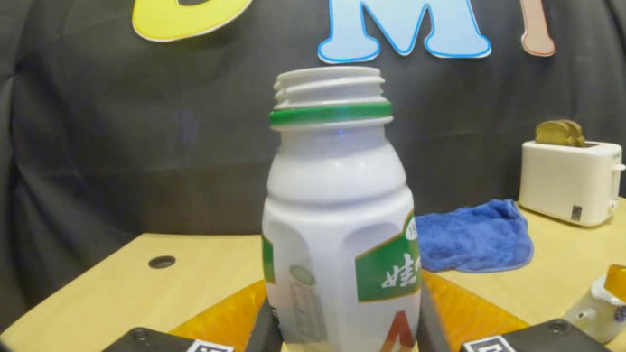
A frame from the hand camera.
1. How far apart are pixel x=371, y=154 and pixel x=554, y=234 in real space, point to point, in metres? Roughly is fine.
0.57 m
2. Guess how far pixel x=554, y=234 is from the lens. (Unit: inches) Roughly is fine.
16 in
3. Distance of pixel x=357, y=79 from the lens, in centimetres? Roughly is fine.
8 cm
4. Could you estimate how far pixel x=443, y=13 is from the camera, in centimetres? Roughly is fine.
50 cm
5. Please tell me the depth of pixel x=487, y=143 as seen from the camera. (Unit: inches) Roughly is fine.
22 in
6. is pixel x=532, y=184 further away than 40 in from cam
no
